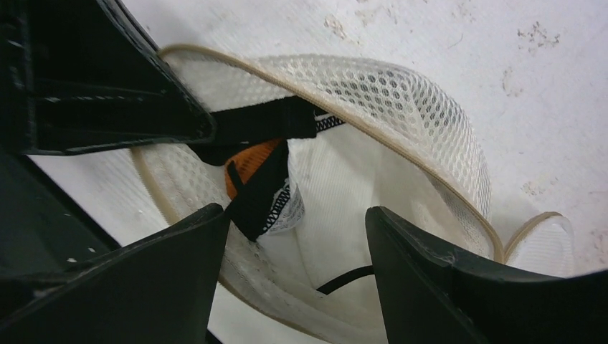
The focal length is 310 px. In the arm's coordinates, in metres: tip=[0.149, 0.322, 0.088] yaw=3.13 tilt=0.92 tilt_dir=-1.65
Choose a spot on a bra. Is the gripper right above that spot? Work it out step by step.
Bra: at (254, 168)
Where the gripper would land: (293, 207)
Offset right in the image ≈ -0.020 m
Offset up in the image ≈ 0.021 m
Image right, in the arm's axes = (cos(yaw), sin(yaw)) = (cos(3.13), sin(3.13)) = (-1.000, 0.012)
Image up, in the arm's axes = (-sin(yaw), cos(yaw)) = (-0.012, -1.000)
Move = offset right · image right + offset up · image up = -0.020 · (-1.000, 0.012) + 0.021 · (-0.012, -1.000) = (0.020, -0.021) m
Goal = tip + move = (0.149, 0.322) + (0.020, -0.021) = (0.169, 0.301) m
Length of the move = √(0.020² + (-0.021)²) = 0.029 m
Lined up (within 0.02 m)? 0.029 ≥ 0.02, so no
